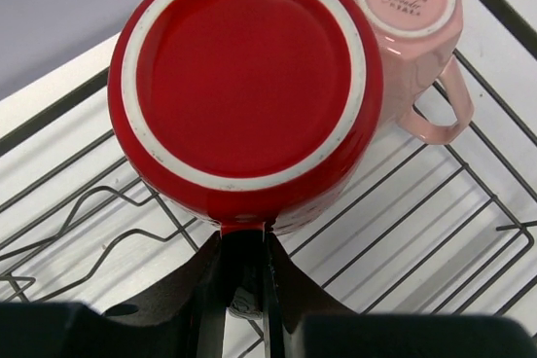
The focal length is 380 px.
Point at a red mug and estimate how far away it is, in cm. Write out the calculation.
Location: (245, 79)
Edges: (131, 17), (360, 157)
Size in the image = sqrt((360 - 131)^2 + (157 - 17)^2) = 268 px
True size ≈ 8.1 cm
Distance from the camera = focal length * true size / size in the image = 380 * 8.1 / 268 = 11.5 cm
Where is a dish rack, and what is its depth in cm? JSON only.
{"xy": [450, 196], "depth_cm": 29.5}
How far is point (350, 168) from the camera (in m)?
0.112
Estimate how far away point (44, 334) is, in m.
0.032
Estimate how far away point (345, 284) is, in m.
0.279
